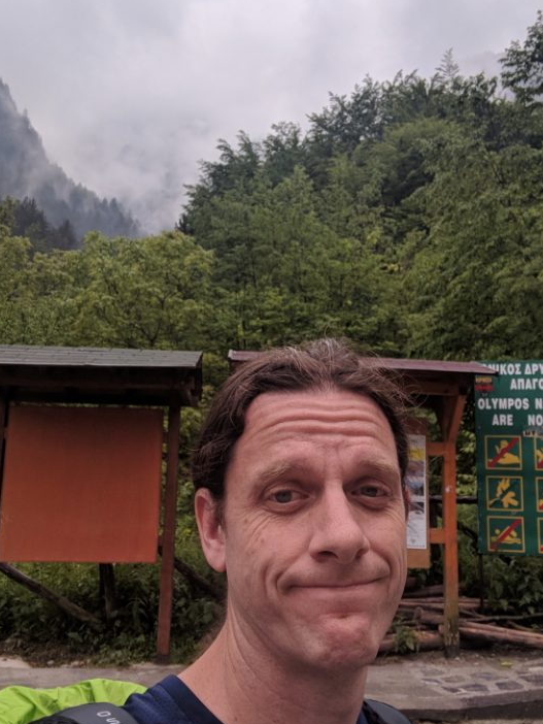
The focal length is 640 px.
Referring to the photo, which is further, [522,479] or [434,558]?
[434,558]

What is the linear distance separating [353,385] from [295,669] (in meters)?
0.60

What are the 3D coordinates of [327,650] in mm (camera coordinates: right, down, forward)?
(97, 502, 1107)

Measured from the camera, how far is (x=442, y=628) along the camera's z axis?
6.43 metres

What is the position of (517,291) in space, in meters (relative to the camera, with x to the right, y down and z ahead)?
(5.10, -1.46, 13.26)

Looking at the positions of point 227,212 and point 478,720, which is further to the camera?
point 227,212

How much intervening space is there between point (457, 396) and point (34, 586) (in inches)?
188

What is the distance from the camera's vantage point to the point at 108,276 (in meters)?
17.2

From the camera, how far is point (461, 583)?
7833mm

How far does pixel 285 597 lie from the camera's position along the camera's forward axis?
1.15 m

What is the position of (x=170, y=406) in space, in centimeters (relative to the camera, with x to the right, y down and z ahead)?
(-106, 47, 673)

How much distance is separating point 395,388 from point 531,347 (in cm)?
1288

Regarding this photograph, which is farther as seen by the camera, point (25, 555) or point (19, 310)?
point (19, 310)

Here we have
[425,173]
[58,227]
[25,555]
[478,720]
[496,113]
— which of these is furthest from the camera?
[58,227]

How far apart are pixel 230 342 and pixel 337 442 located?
652 inches

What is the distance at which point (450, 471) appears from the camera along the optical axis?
6.61 metres

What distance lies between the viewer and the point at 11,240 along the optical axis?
761 inches

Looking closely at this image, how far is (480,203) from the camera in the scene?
15040 mm

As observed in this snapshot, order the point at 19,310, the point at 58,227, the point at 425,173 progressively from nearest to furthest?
the point at 19,310
the point at 425,173
the point at 58,227

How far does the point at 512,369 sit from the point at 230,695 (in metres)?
6.42

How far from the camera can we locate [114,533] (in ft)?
20.1

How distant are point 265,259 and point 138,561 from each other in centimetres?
1668

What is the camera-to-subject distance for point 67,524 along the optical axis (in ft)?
20.1
